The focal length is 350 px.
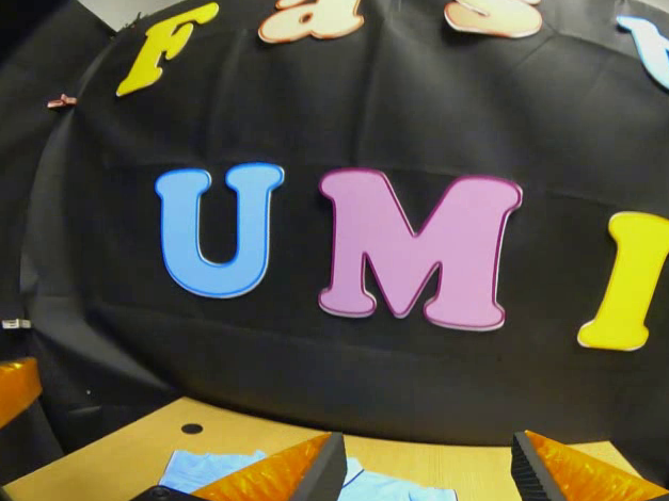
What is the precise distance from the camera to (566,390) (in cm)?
43.0

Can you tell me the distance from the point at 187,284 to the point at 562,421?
29.16 inches

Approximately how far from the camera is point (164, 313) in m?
0.617

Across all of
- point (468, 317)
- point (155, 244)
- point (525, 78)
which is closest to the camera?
point (525, 78)

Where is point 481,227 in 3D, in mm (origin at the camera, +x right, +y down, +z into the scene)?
(196, -38, 431)

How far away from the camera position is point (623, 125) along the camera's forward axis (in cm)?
32.9

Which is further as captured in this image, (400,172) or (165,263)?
(165,263)

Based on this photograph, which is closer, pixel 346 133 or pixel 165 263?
pixel 346 133

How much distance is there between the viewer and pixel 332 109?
43.9 centimetres

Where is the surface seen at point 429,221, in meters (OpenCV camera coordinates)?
(0.126, -0.046, 0.448)

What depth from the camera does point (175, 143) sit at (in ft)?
1.653

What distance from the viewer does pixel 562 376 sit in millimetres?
428

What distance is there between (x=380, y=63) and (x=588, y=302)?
0.500 meters

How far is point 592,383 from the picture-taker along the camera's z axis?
0.415 m

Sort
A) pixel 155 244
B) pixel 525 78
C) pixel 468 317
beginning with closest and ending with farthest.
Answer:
1. pixel 525 78
2. pixel 468 317
3. pixel 155 244

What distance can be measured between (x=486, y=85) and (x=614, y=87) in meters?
0.199

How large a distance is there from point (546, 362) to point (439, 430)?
0.772ft

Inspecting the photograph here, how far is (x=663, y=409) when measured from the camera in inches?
14.27

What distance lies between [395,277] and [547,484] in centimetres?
41.3

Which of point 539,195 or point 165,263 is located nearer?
point 539,195

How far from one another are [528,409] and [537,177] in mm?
435

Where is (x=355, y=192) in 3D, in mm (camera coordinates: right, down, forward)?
(27, -90, 464)

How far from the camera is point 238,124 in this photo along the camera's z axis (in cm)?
46.7
